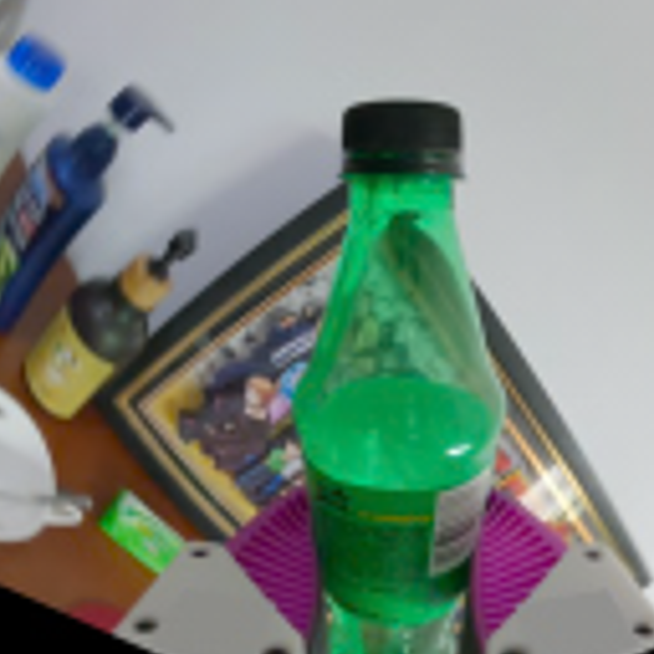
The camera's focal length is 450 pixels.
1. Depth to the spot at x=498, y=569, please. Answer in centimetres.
9.1
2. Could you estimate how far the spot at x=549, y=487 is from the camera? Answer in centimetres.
39.8
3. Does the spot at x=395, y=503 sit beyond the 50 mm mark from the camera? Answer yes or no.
Yes.
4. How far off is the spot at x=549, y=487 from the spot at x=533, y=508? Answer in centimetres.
2.9
